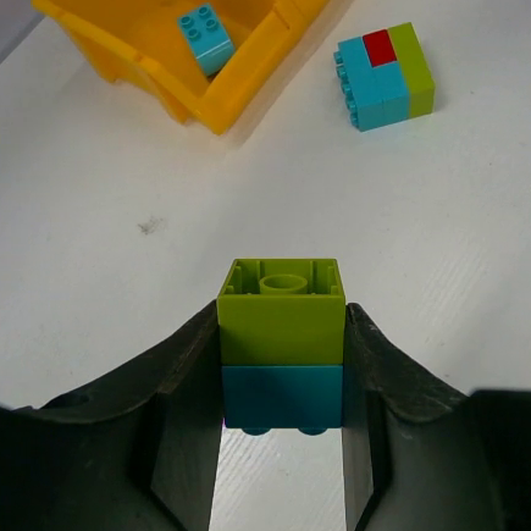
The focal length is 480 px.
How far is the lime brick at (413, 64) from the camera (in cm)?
36.4
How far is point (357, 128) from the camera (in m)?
0.37
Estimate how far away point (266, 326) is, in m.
0.12
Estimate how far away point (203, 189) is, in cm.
37.8
